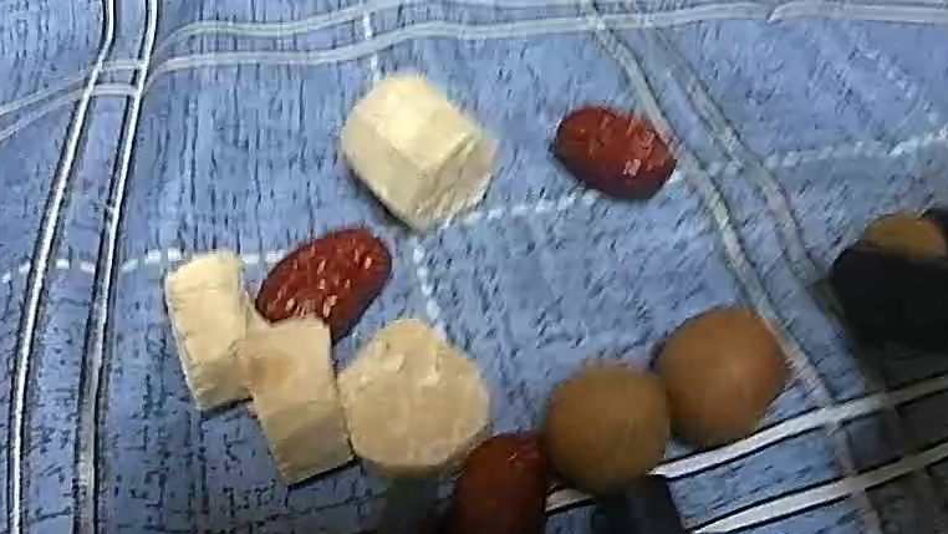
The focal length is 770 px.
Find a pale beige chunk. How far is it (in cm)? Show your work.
Pixel: (417, 401)
Opposite edges: (357, 356), (466, 455)
Apparent span = √((466 − 357)² + (455 − 356)²) = 147 px
Actual span ≈ 2.4 cm
Distance = focal length × actual span ÷ apparent span = 770 × 2.4 ÷ 147 = 12.6 cm
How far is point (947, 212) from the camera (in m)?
0.158
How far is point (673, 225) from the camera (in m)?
0.171
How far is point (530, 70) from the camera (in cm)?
20.3
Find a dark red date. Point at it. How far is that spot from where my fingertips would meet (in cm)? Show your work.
Where the fingertips would meet: pixel (529, 499), depth ≈ 13.1 cm
Dark red date: pixel (604, 147), depth ≈ 17.0 cm
Ahead = object depth − fingertip depth = 17.0 − 13.1 = 3.9 cm
Right of the fingertips ≈ 1.7 cm
Down from the fingertips ≈ -6.9 cm
Total distance = √(ahead² + right² + down²) = √(3.9² + 1.7² + (-6.9)²) = 8.1 cm
